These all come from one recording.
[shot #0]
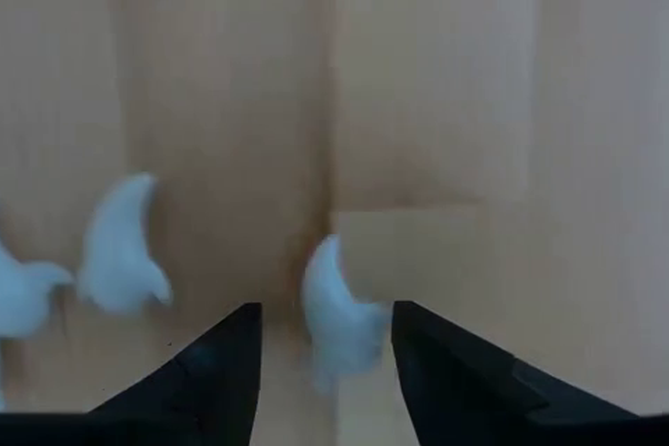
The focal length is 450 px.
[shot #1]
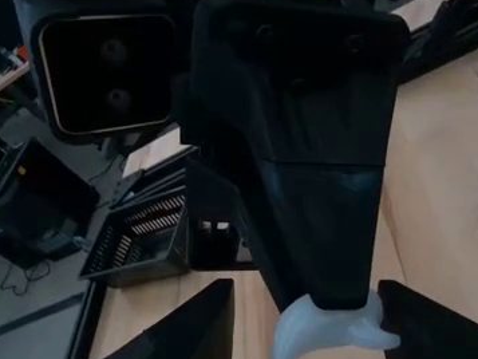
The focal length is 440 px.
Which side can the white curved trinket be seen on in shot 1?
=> right
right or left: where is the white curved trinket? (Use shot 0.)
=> left
